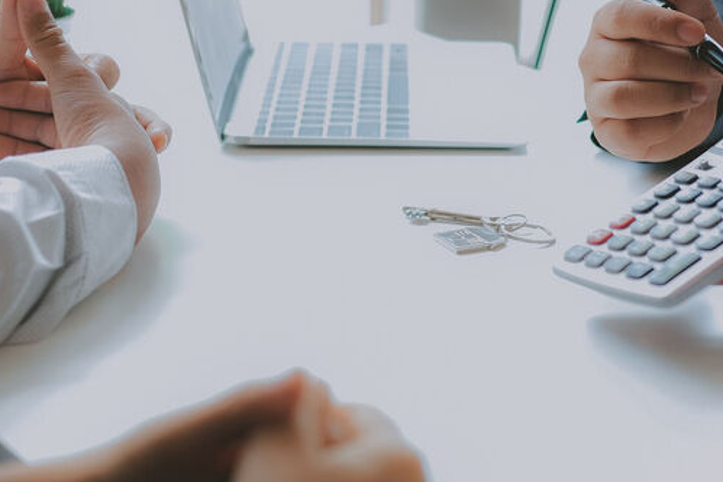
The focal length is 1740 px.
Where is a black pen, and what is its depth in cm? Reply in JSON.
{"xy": [704, 45], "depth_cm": 90.9}
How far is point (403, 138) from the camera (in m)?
1.030
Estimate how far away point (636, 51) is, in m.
0.916
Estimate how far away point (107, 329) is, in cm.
79.7
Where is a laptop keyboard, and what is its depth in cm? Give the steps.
Location: (336, 91)
Edge pixels: (262, 99), (407, 86)
Size in the image = √((407 − 262)² + (99 − 86)²) = 146 px
Physical size ≈ 9.3 cm
Distance = focal length × physical size ÷ size in the image = 1740 × 9.3 ÷ 146 = 110.8 cm
